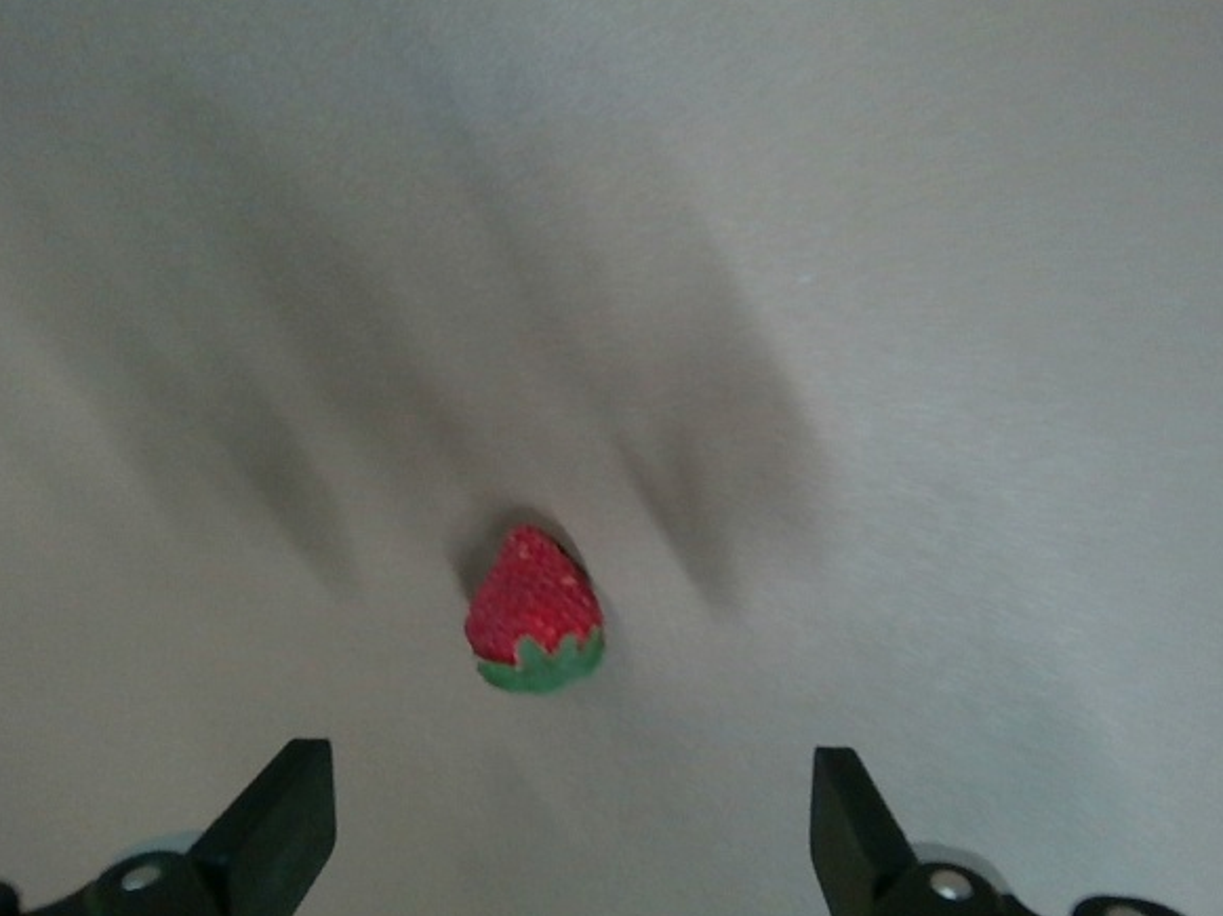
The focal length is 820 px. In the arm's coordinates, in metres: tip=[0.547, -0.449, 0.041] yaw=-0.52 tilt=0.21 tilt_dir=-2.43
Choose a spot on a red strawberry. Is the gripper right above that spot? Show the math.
Red strawberry: at (531, 626)
Where the gripper would land: (598, 672)
Error right in the image ≈ -0.013 m
Error up in the image ≈ 0.021 m
Image right, in the arm's axes = (cos(yaw), sin(yaw)) = (cos(-0.52), sin(-0.52)) = (0.868, -0.497)
Image up, in the arm's axes = (-sin(yaw), cos(yaw)) = (0.497, 0.868)
Move = error right × image right + error up × image up = -0.013 × (0.868, -0.497) + 0.021 × (0.497, 0.868) = (-0.001, 0.025) m
Goal = tip + move = (0.547, -0.449) + (-0.001, 0.025) = (0.546, -0.424) m
Distance to move = √((-0.001)² + 0.025²) = 0.025 m
Lined up (within 0.02 m)? 0.025 ≥ 0.02, so no
